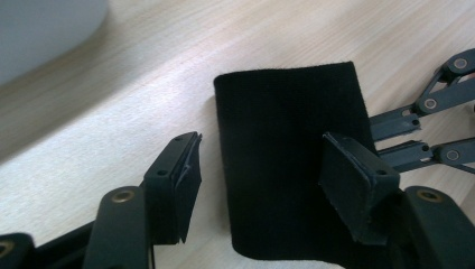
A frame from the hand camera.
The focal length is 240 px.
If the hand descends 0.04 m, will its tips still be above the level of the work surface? no
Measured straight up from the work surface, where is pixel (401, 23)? 0.00 m
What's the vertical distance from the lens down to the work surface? 0.13 m
